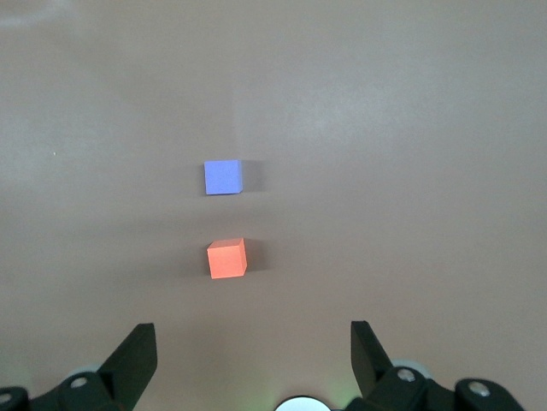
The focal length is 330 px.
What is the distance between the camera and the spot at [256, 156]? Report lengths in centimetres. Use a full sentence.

The distance between the lens and the spot at [256, 156] is 65.3cm.

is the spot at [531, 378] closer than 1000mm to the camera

yep

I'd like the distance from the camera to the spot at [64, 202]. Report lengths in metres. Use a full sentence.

The estimated depth of the spot at [64, 202] from the camera is 0.680m.

